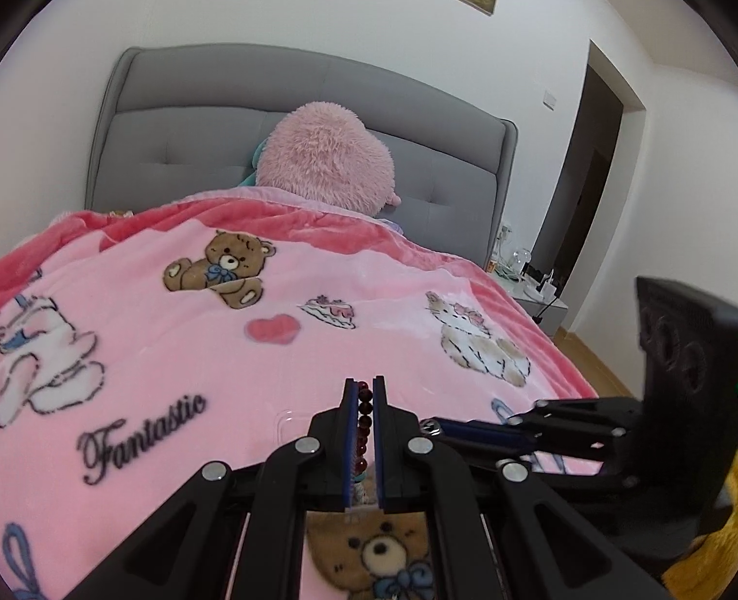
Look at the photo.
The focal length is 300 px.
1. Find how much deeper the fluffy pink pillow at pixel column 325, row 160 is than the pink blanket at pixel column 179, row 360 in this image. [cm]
41.2 cm
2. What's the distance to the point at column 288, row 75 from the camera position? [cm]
72.5 cm
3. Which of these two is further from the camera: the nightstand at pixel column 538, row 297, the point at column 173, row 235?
The nightstand at pixel column 538, row 297
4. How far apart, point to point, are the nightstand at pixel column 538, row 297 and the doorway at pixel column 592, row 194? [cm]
333.5 cm
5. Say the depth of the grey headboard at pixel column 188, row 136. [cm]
69.1 cm
